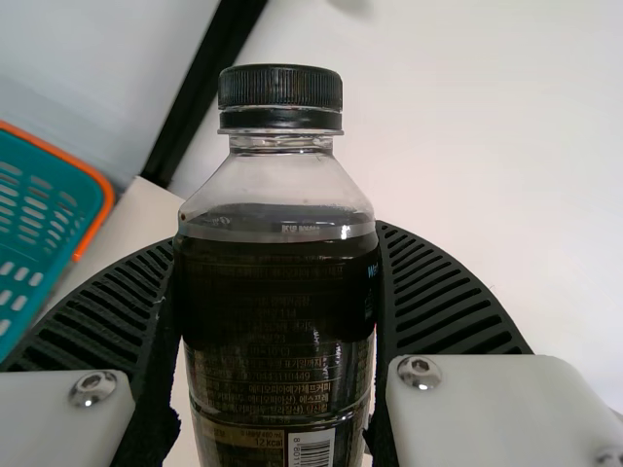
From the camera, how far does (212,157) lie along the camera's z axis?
0.538 m

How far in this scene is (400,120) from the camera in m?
0.470

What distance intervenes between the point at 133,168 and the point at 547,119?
55.9cm

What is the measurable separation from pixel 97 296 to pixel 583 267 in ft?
2.329

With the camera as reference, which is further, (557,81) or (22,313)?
(557,81)

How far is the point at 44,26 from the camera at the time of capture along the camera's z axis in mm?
435

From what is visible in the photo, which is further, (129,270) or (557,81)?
(557,81)

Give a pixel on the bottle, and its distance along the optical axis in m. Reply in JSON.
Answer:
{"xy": [276, 322], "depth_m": 0.094}

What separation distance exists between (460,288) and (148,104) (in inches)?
19.67

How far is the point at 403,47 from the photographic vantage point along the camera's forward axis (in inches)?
16.21

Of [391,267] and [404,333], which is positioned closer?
[404,333]

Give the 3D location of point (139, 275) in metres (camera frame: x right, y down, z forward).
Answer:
(-0.046, 0.013, 0.102)

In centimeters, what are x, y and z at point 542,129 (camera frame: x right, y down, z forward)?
(28.2, -12.0, 45.9)

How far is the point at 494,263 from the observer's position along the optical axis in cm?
62.7

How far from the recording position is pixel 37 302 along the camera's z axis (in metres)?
0.308

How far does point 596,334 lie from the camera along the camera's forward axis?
2.391ft

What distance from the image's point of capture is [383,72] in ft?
1.418

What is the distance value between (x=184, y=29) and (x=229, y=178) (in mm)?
398
